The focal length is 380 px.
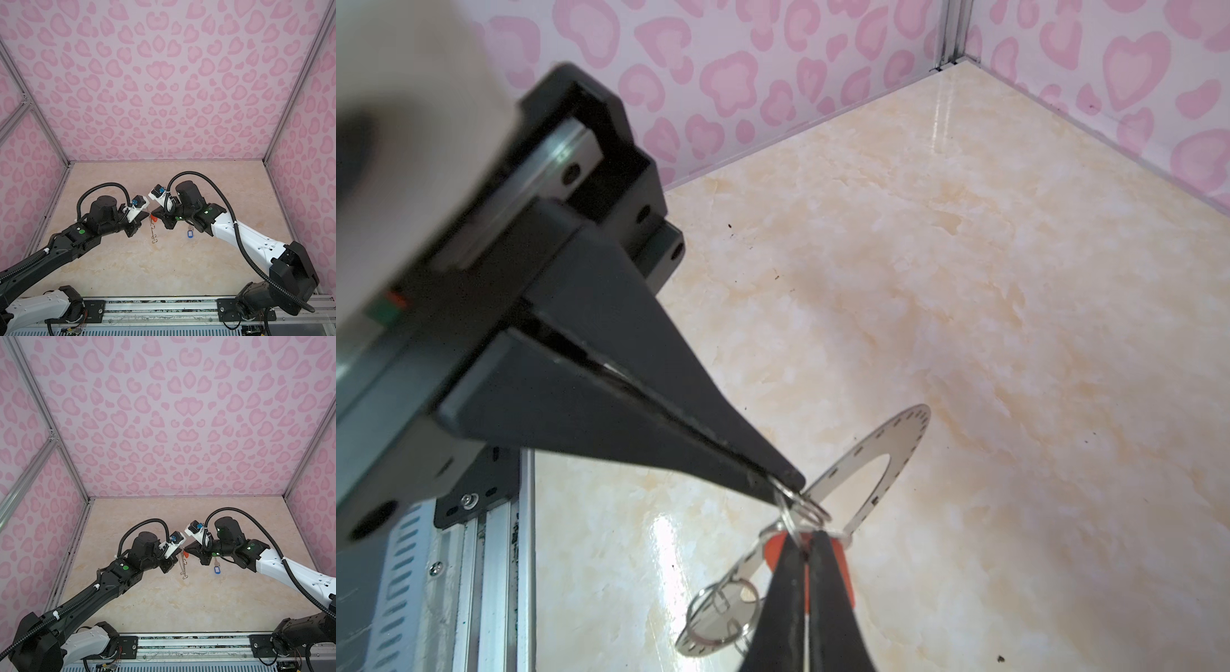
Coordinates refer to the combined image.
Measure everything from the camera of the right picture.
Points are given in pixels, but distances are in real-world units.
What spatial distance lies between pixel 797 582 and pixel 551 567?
0.334m

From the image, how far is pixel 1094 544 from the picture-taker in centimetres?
24.3

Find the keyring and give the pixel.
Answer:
(904,440)

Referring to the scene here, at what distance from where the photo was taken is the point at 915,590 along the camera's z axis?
9.96 inches

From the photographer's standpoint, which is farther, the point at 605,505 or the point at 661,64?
the point at 661,64

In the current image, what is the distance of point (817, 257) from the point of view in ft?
1.402

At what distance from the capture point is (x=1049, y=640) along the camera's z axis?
0.225 m

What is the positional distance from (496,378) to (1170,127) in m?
0.617

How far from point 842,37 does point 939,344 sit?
499mm

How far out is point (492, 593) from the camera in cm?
31.6

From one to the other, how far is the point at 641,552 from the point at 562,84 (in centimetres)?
31.3

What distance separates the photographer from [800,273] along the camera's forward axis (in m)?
0.422

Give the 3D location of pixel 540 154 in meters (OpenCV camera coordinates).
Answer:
(-0.055, -0.039, 0.089)

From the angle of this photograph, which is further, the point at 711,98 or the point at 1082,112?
the point at 711,98

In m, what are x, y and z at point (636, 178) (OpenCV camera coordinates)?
(-0.040, -0.041, 0.108)

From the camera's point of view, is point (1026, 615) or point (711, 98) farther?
point (711, 98)

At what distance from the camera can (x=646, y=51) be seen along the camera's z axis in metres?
0.511

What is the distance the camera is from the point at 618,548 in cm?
31.2
